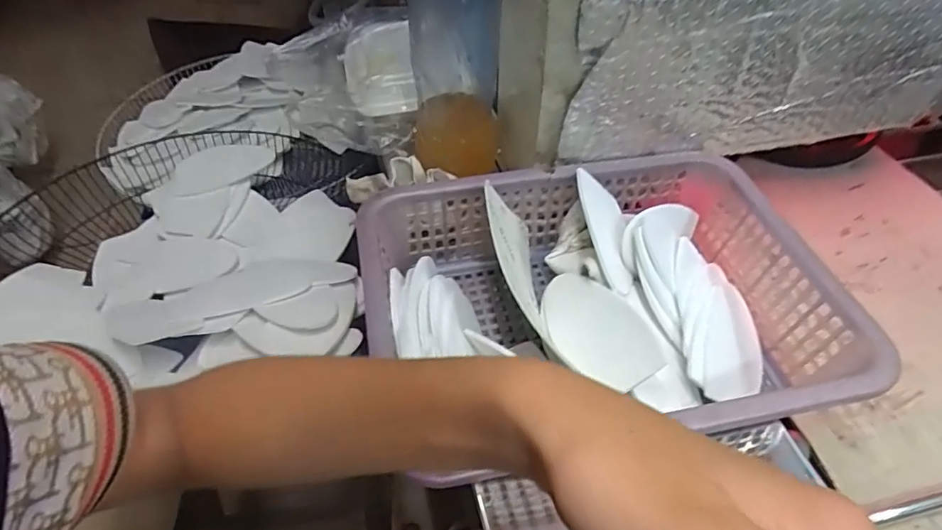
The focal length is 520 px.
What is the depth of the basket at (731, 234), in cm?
38.7
